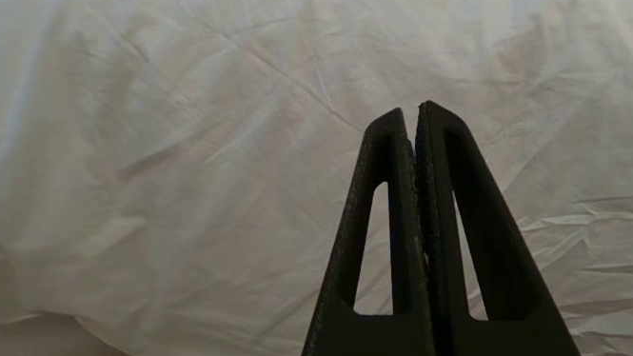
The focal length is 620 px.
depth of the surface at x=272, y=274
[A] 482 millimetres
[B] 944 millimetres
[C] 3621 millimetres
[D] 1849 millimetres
[A]
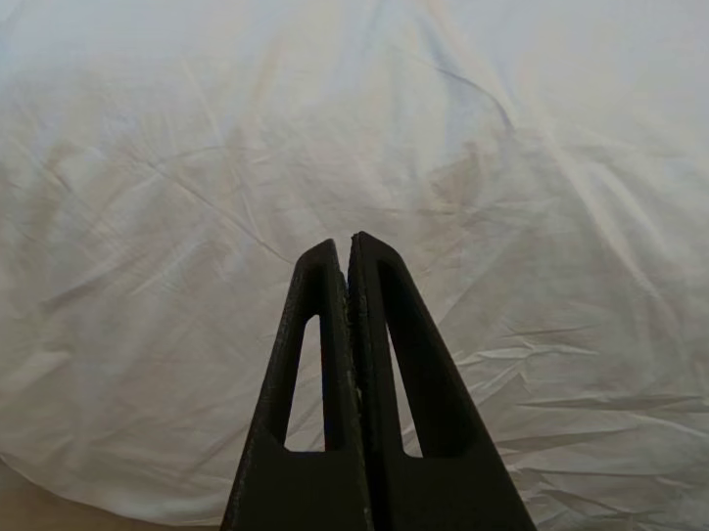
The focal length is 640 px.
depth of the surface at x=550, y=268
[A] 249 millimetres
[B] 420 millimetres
[B]
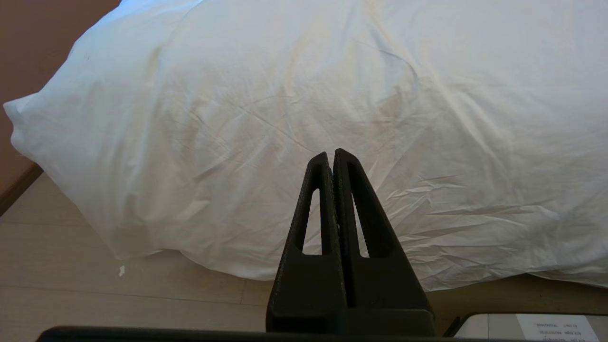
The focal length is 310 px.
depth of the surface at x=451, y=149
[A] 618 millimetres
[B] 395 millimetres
[B]
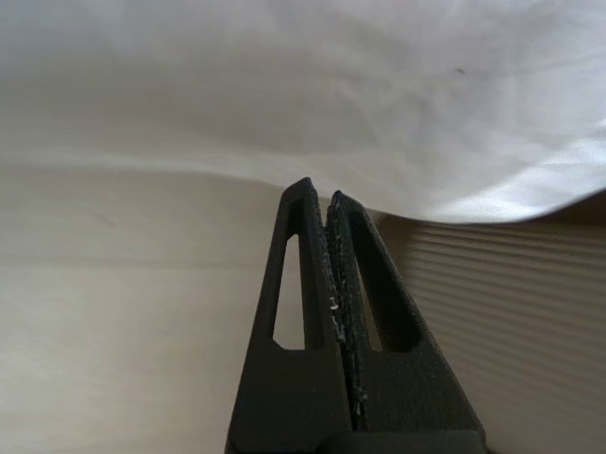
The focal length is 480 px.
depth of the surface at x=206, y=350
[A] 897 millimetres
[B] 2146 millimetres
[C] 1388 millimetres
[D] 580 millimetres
[D]
